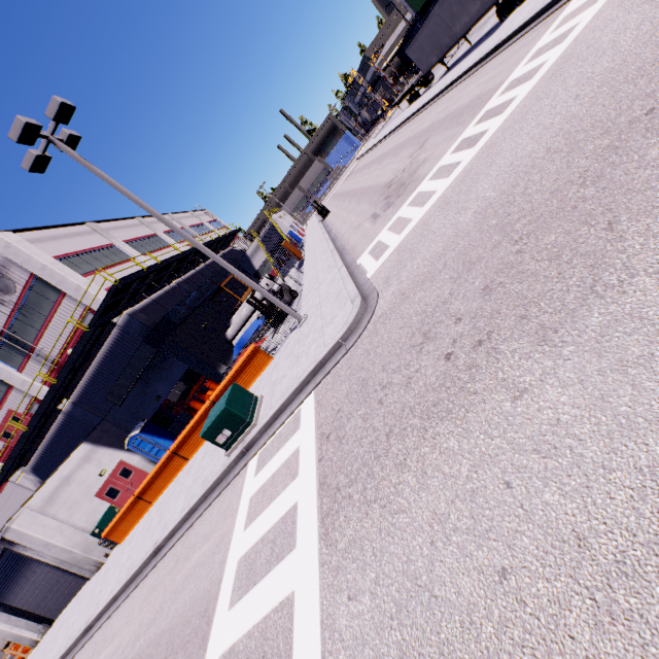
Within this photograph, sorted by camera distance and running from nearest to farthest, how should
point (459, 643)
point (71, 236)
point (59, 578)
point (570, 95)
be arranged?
point (459, 643) < point (570, 95) < point (59, 578) < point (71, 236)

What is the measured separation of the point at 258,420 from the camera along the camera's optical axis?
9695 mm

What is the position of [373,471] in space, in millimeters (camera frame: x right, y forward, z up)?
(610, 4594, -1974)

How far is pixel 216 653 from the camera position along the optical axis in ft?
16.5

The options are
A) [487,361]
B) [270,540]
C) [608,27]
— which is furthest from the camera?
[608,27]

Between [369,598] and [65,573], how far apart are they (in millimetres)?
22904

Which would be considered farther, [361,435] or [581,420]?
[361,435]

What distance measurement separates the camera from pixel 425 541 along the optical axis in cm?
330

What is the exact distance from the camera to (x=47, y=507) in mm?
17266

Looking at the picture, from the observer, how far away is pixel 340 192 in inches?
1762

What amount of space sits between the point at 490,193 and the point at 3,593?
29589 millimetres

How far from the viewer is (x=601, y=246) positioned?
3709 mm

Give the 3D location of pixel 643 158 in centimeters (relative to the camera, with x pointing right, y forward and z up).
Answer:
(381, 400, 208)

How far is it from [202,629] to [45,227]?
25799mm

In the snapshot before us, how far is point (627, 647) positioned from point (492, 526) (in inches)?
40.6

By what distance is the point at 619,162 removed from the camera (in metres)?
4.29

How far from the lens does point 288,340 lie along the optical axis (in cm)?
1304

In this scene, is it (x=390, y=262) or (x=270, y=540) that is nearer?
(x=270, y=540)

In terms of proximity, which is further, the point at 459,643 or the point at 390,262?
the point at 390,262

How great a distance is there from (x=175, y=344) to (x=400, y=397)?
19542 mm

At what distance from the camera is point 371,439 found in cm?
508

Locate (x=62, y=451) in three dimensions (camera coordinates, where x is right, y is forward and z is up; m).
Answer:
(-19.49, 24.03, -8.90)

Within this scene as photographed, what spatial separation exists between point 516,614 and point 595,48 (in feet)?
32.9
